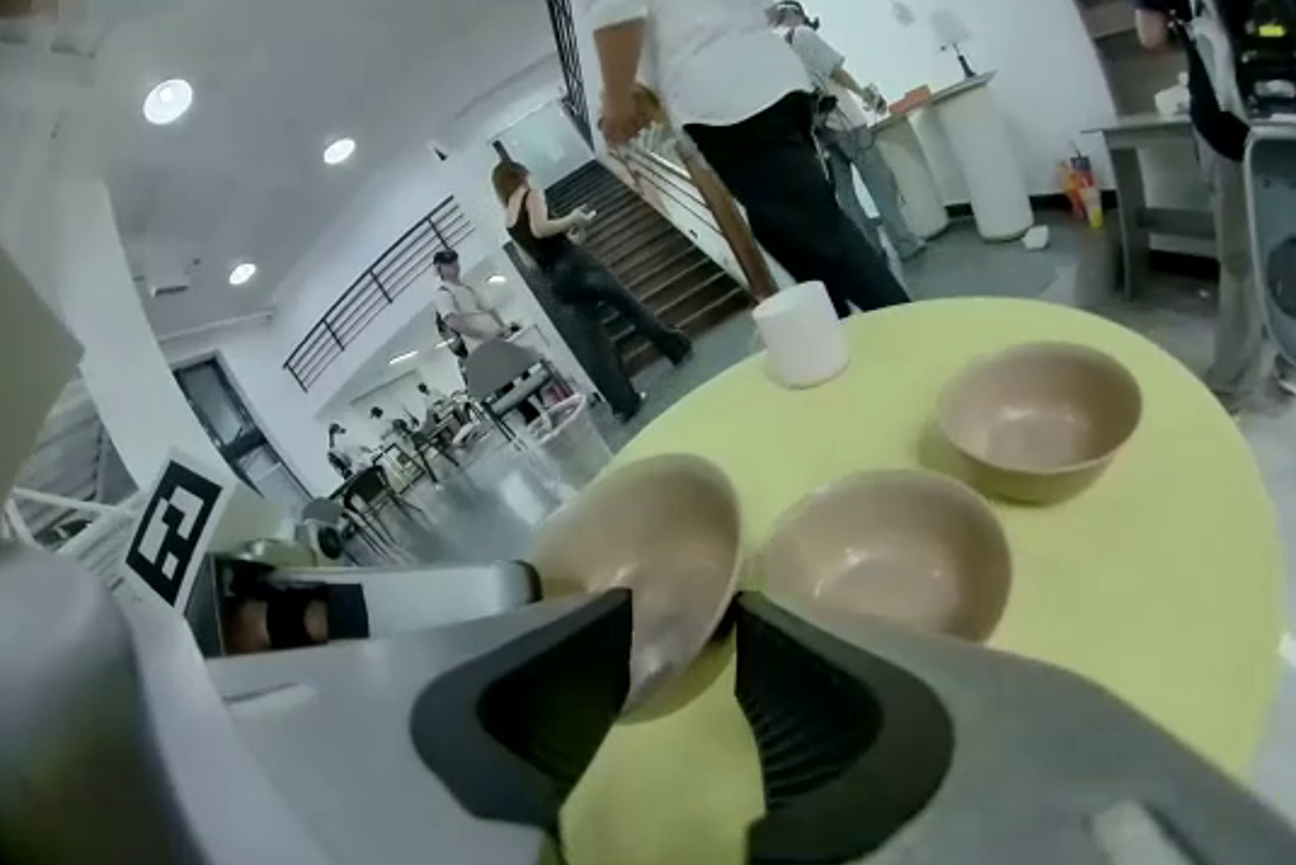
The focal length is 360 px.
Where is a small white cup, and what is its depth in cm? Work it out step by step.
Pixel: (798, 335)
Endpoints: (763, 347), (842, 324)
Span in the image = √((842 - 763)² + (347 - 324)²) = 82 px
Actual span ≈ 8.5 cm
Distance from the camera = focal length · actual span / span in the image = 360 · 8.5 / 82 = 37.3 cm
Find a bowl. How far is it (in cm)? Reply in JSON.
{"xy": [643, 558], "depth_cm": 15.0}
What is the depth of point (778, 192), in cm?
73.1
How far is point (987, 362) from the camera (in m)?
0.19
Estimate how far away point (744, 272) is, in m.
2.44
